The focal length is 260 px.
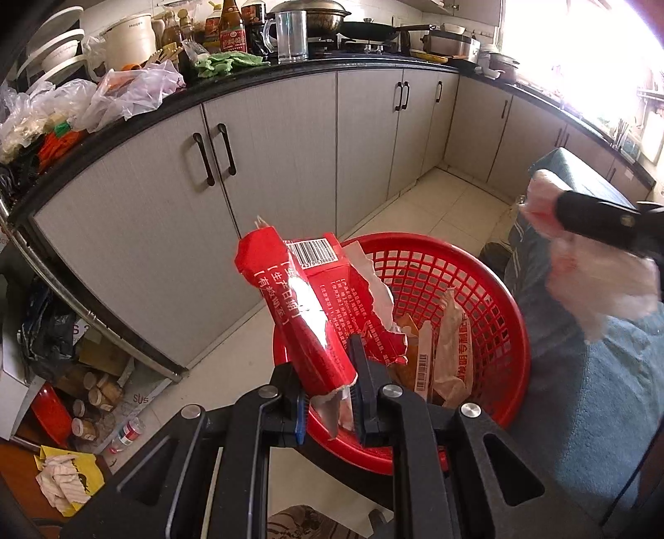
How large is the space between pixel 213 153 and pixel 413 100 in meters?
0.889

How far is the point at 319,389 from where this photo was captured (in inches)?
3.15

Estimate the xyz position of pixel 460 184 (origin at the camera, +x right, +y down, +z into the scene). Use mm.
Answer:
(864, -608, 1459)

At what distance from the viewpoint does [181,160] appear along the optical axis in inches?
15.70

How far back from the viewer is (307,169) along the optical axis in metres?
0.696

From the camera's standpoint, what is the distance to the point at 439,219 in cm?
123.5

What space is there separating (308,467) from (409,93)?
1.402 m

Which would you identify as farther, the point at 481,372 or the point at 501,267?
the point at 501,267

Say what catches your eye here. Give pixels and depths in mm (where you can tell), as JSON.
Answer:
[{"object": "grey cabinet doors", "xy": [174, 216], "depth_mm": 457}, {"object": "red plastic mesh basket", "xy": [477, 290]}, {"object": "torn red cardboard carton", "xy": [303, 307], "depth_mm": 87}]

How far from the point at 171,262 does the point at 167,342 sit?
0.271 metres

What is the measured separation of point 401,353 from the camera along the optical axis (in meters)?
0.121

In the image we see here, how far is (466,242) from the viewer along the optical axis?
113.9cm

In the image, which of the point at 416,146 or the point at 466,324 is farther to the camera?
the point at 416,146

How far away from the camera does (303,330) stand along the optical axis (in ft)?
0.274

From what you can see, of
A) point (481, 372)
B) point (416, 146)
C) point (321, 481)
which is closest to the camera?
point (481, 372)

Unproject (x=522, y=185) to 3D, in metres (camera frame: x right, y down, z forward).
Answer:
(1.223, -0.577, 1.214)

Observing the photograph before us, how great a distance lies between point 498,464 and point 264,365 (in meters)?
0.842

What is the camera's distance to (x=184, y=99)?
318mm
